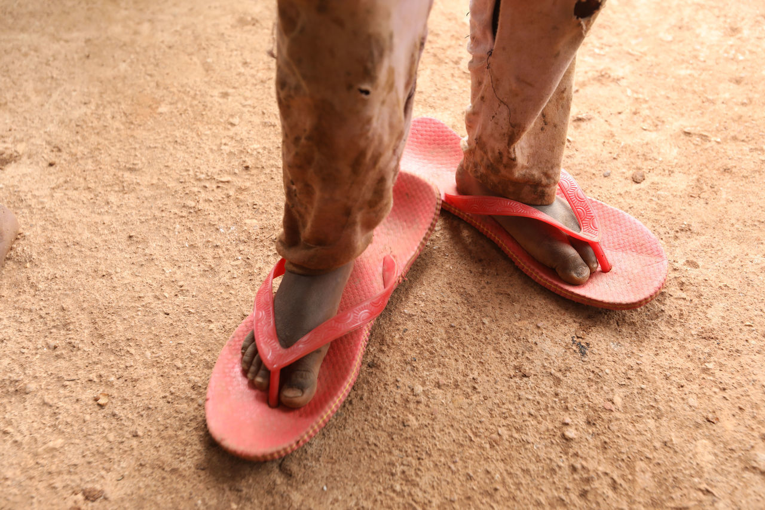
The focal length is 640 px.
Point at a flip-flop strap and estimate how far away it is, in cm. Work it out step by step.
Pixel: (536, 214)
Edge pixels: (446, 193), (599, 226)
Apparent size = √((599 − 446)² + (226 − 193)²) = 157 px
True size ≈ 11.3 cm
Distance = focal length × true size ÷ apparent size = 640 × 11.3 ÷ 157 = 46.1 cm
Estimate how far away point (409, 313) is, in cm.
44.3
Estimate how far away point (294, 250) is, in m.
0.37
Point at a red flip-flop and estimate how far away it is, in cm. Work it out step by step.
Pixel: (343, 330)
Edge pixels: (226, 449), (437, 190)
Apparent size = √((437 − 226)² + (449 − 190)²) = 334 px
True size ≈ 20.3 cm
Distance = focal length × true size ÷ apparent size = 640 × 20.3 ÷ 334 = 38.9 cm
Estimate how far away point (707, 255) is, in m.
0.48
